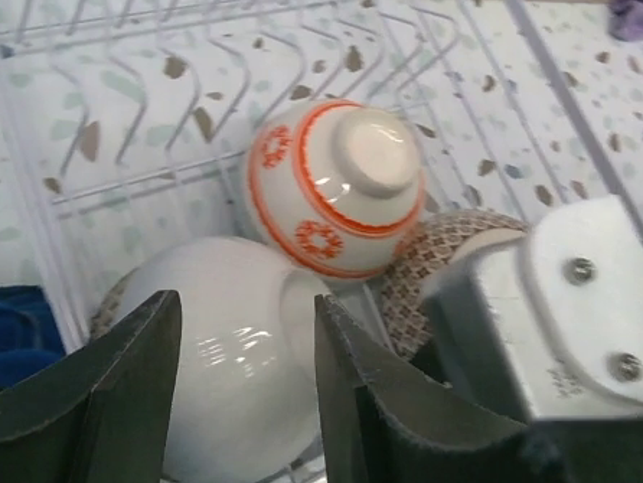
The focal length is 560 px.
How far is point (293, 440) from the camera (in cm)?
23.8
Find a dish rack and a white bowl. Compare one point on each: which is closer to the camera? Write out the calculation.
Dish rack: pixel (150, 19), depth ≈ 38.9 cm
White bowl: pixel (244, 420), depth ≈ 22.0 cm
Compare the depths: 22.0 < 38.9
Closer: white bowl
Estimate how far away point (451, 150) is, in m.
0.437
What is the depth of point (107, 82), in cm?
36.3
